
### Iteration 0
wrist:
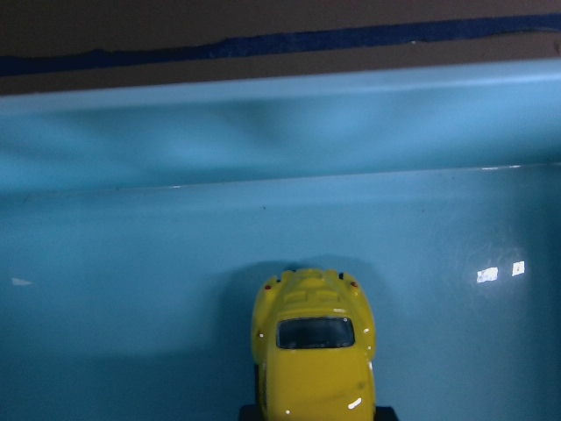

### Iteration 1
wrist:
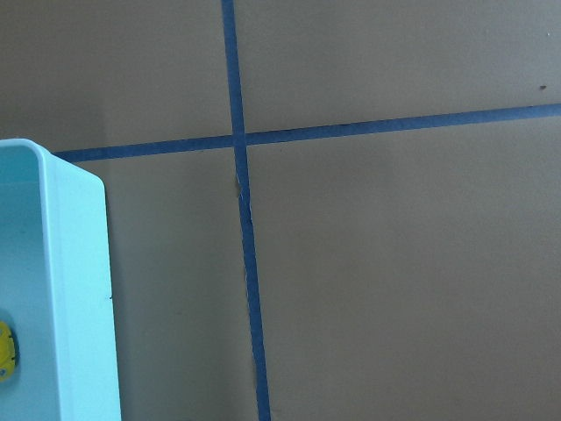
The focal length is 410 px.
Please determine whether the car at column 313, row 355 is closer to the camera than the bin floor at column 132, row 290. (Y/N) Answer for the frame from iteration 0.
Y
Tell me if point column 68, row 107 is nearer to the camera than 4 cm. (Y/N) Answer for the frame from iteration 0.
N
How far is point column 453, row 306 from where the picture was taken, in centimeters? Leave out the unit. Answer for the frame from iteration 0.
18.1
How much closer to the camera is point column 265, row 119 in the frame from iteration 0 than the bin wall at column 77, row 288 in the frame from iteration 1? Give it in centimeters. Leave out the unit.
16.5
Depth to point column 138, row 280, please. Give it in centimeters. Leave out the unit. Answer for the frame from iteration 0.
18.6
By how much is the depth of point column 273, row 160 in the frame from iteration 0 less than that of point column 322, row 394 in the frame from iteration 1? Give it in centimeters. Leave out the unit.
18.4
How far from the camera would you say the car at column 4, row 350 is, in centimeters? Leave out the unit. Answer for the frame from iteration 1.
31.8
